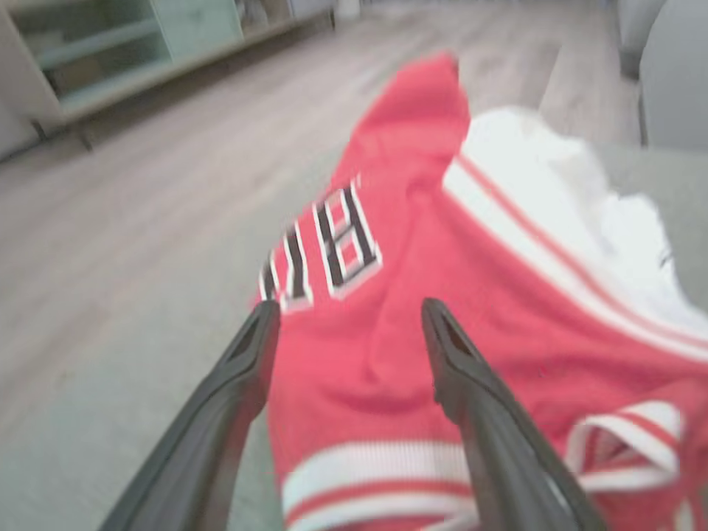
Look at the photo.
Quick one: the point at <169, 302> or the point at <101, 169>, which is farther out from the camera? -> The point at <101, 169>
What's the z-distance of the point at <146, 153> from the camera? (in mm) A rough figure will do. -> 1317 mm
Depth order question: does the point at <476, 192> come after the point at <60, 35> going away from the camera? Answer yes or no. -> No
How much distance separates the camera from the point at <51, 434>? (in mm) A rough figure will do. -> 146 mm
Quick sanity check: the point at <91, 377> more than 300 mm out from the camera? Answer yes or no. -> No
